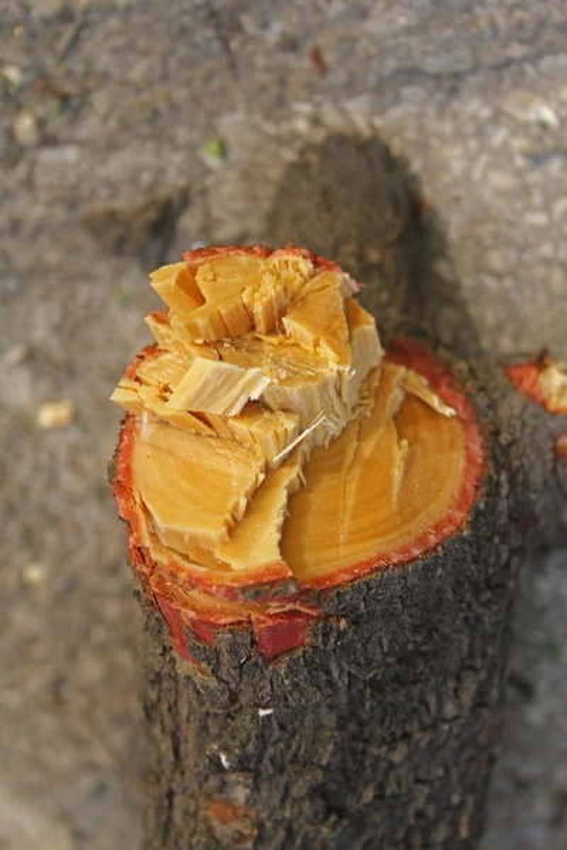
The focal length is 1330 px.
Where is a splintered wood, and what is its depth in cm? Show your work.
Pixel: (277, 427)
Endpoints: (155, 274), (379, 554)
Size in pixels = sqrt((379 - 155)^2 + (554 - 274)^2) = 359 px
Actual size: about 12.5 cm
Distance from the camera = focal length * actual size / size in pixels = 1330 * 12.5 / 359 = 46.3 cm
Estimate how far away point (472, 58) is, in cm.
60.1
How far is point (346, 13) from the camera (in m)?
0.61
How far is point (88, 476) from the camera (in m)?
0.65
